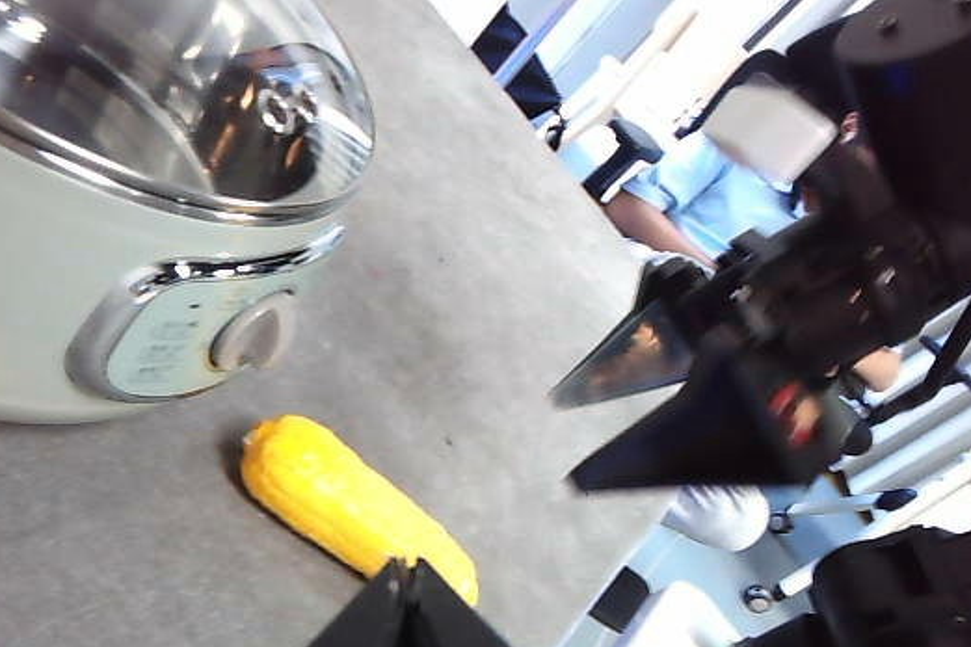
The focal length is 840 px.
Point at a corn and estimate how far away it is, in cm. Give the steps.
Location: (300, 469)
Edges: (250, 433), (473, 604)
Size in pixels = sqrt((473 - 250)^2 + (604 - 433)^2) = 281 px
Actual size ≈ 13.3 cm
Depth = focal length * actual size / size in pixels = 840 * 13.3 / 281 = 39.8 cm
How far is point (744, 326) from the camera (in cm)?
29.8
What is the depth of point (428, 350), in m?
0.551
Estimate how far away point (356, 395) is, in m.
0.476
